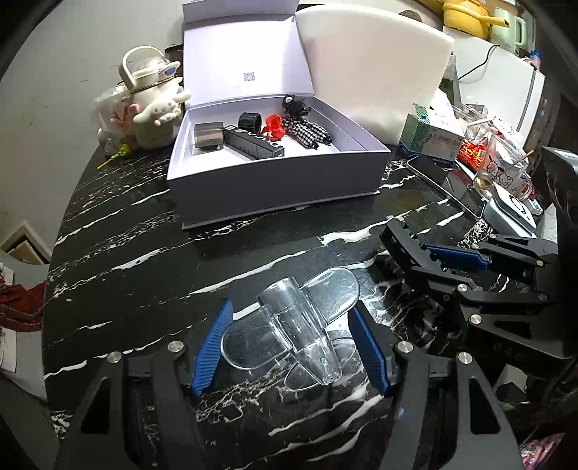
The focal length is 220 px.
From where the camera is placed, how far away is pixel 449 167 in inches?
12.72

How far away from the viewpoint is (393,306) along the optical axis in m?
0.16

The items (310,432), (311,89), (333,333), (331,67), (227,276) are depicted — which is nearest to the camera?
(310,432)

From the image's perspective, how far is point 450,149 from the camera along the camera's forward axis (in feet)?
0.99

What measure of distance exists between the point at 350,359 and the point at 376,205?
0.17m

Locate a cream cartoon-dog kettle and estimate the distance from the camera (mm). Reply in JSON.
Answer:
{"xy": [155, 104], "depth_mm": 237}

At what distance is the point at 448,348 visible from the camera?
0.437 feet

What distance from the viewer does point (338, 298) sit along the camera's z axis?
0.11 metres

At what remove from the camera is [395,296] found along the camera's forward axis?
0.544ft

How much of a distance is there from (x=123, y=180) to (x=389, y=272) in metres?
0.37

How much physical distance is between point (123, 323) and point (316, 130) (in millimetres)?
347

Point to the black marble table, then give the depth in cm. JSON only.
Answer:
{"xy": [145, 234], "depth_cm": 19.7}

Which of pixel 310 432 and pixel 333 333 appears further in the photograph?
pixel 333 333

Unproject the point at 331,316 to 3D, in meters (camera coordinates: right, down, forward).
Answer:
(0.022, 0.036, 0.107)

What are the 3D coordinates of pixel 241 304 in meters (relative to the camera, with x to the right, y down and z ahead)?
(-0.035, 0.044, 0.158)

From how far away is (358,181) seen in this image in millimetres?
224

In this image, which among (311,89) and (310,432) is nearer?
(310,432)

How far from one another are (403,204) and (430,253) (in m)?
0.11

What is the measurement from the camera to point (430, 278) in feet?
0.43

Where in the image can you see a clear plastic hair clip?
(289, 325)
